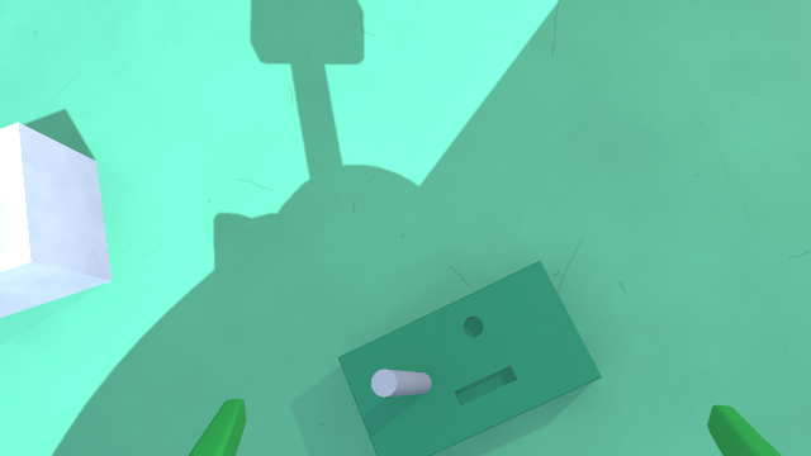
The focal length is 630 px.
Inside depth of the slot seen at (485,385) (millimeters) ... 3
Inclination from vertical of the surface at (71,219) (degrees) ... 0
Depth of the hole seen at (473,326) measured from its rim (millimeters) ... 3
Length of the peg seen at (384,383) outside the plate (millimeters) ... 58
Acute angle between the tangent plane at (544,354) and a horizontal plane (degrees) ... 0
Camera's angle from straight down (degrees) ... 18
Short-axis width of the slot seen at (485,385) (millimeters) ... 5
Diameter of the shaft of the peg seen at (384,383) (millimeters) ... 8
